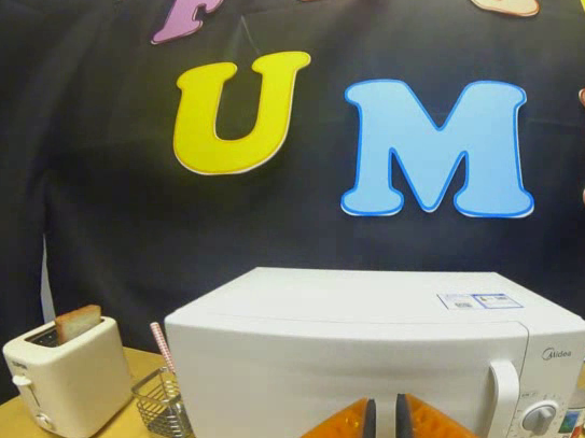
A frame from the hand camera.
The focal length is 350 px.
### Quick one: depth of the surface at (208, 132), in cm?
70.7 cm from the camera.

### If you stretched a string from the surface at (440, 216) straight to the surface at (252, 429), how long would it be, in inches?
18.8 in or so.

